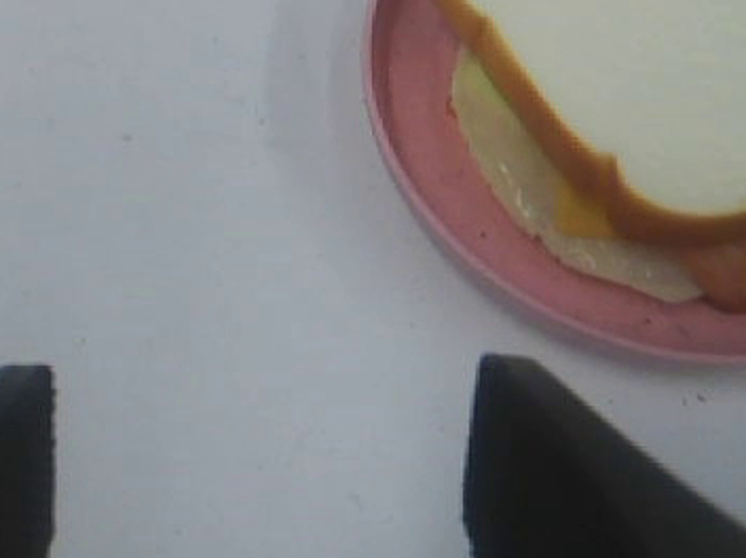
Counting only the direction the gripper points, the plate at (385, 100) is ahead of the jaw tips by 256 mm.
The sandwich at (649, 36) is located 257 mm from the end effector's fingertips.
To be in line with the plate at (385, 100), the fingertips should slide 51 mm to the right.
